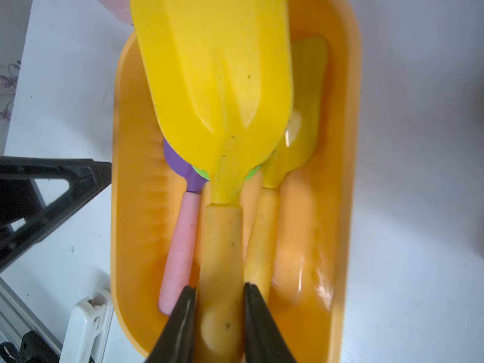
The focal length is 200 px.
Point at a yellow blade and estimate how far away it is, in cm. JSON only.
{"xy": [295, 146], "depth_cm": 15.4}
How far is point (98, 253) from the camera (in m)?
0.256
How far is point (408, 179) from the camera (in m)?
0.147
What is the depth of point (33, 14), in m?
0.292
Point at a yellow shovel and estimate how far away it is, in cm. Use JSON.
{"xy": [214, 48], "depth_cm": 9.8}
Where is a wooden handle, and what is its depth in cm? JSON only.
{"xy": [259, 265], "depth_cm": 16.7}
